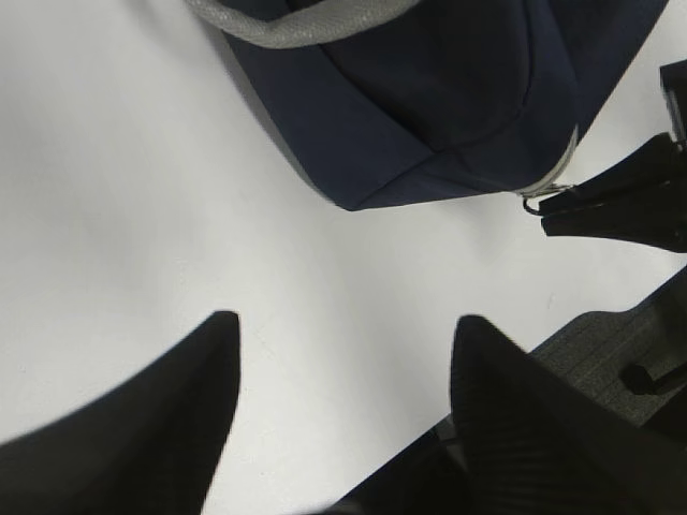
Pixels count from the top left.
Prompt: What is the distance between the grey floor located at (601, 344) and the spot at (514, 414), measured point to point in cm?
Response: Close to 123.0 centimetres.

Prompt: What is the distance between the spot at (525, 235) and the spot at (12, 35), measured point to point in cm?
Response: Close to 34.8 centimetres.

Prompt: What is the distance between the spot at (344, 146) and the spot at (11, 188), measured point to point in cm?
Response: Close to 18.2 centimetres.

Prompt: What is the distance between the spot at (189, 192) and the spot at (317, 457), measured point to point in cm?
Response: Close to 18.2 centimetres.

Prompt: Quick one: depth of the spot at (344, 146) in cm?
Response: Approximately 27.8 centimetres.

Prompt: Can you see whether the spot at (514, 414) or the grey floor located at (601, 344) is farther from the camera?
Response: The grey floor located at (601, 344) is further.

